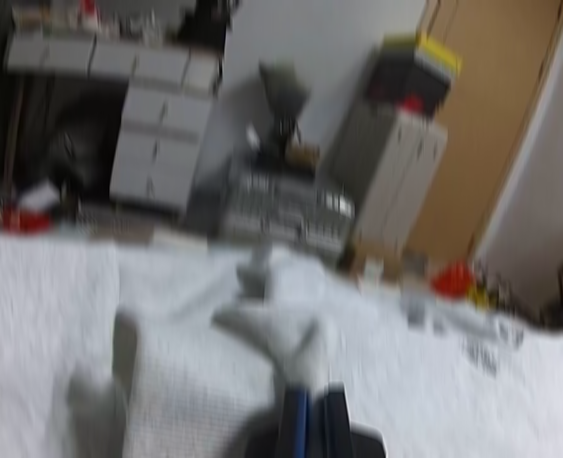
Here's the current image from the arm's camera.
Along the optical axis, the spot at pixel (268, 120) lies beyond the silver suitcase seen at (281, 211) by 0.33 meters.
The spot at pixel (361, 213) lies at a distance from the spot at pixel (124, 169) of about 0.76 meters.
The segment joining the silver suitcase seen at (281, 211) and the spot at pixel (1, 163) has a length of 1.14 meters.
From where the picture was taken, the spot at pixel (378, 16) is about 1.33 meters away.
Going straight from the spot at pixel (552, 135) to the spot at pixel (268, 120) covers 1.20 meters.
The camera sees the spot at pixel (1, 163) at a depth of 1.25 meters.
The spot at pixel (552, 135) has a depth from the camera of 1.38 meters.
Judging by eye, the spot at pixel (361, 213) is 1.23 meters from the camera.
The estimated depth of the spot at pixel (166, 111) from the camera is 1.11 meters.
